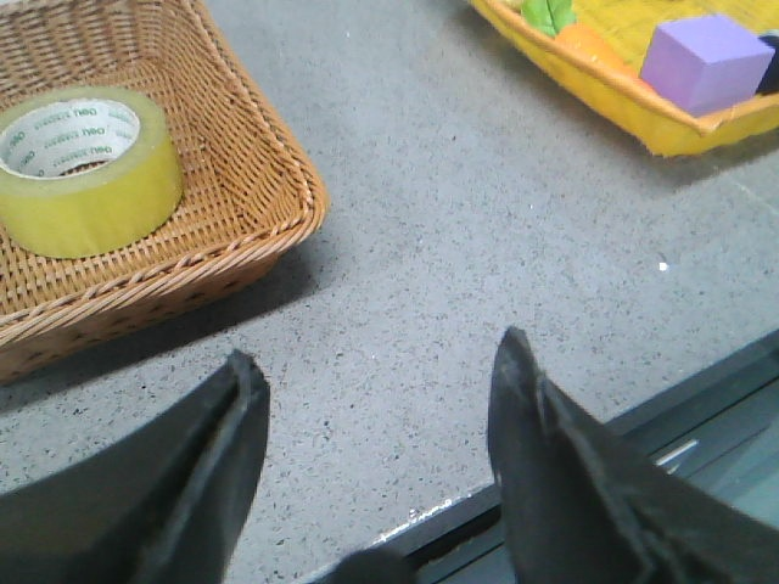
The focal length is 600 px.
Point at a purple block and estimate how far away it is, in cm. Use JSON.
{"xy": [704, 63], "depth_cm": 41.4}
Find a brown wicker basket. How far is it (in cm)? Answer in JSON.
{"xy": [256, 197], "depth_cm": 38.0}
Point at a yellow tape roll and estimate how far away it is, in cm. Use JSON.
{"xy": [93, 212], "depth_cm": 34.2}
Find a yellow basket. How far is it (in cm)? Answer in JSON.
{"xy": [626, 23], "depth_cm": 58.5}
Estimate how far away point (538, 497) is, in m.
0.095
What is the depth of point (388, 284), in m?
0.370
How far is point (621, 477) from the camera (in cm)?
7.7
